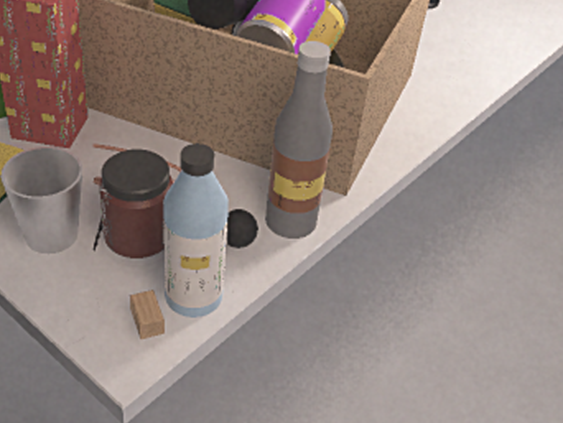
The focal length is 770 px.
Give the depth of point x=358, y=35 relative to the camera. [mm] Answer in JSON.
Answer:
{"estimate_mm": 1121}
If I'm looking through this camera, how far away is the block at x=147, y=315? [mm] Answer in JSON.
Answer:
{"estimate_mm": 743}
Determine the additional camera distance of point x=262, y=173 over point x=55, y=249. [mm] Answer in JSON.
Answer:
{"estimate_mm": 130}
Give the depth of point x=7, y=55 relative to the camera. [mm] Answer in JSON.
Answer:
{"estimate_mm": 861}
